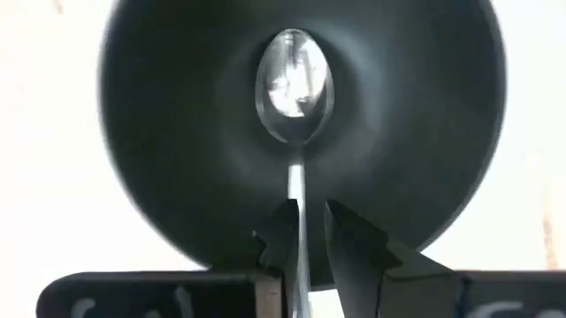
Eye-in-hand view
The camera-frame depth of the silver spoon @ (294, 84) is 14.3 cm.
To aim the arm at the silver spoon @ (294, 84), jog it 0.6 cm left and 4.3 cm up.
